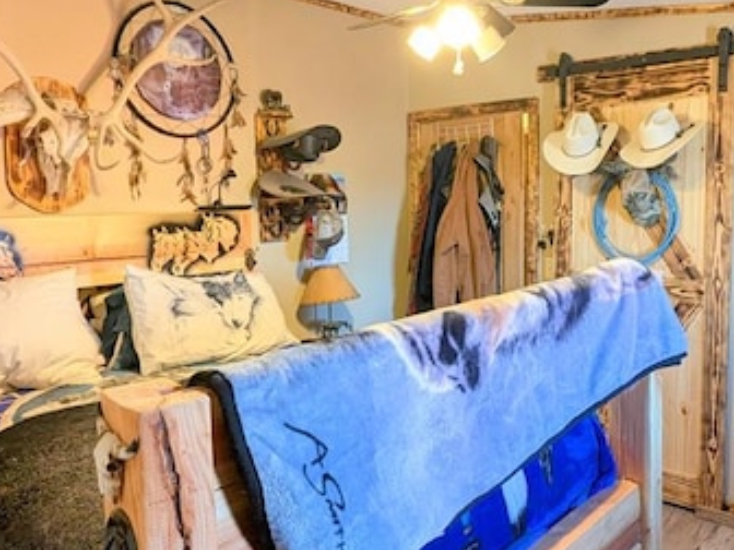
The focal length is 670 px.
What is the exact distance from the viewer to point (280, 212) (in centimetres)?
340

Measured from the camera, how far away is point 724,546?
8.71 feet

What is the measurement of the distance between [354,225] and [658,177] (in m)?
1.62

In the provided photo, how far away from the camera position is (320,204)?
11.4 ft

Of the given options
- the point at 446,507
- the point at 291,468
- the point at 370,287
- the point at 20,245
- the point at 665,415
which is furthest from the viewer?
the point at 370,287

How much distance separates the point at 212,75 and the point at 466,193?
53.7 inches

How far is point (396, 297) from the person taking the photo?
4.01 meters

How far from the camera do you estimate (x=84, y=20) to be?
269cm

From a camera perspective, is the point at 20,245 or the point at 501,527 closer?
the point at 501,527

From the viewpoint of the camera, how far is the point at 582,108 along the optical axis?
3184mm

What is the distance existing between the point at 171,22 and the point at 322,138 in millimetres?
779

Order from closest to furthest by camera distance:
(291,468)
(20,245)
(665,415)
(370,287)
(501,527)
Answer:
(291,468) < (501,527) < (20,245) < (665,415) < (370,287)

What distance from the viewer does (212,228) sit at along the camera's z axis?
121 inches

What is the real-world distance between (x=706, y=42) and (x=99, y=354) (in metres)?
2.76

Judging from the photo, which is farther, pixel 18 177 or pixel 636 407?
pixel 18 177

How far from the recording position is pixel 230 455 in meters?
0.88

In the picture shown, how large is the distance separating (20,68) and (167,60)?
2.30ft

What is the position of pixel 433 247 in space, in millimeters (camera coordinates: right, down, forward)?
(380, -152, 3638)

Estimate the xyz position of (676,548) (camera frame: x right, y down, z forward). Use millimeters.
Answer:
(1294, 1143, 2667)

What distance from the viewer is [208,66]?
3054 millimetres

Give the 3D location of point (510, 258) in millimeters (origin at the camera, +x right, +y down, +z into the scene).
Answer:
(788, -90, 3548)

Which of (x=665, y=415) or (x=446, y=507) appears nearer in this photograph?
(x=446, y=507)

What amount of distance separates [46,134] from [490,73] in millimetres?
2143
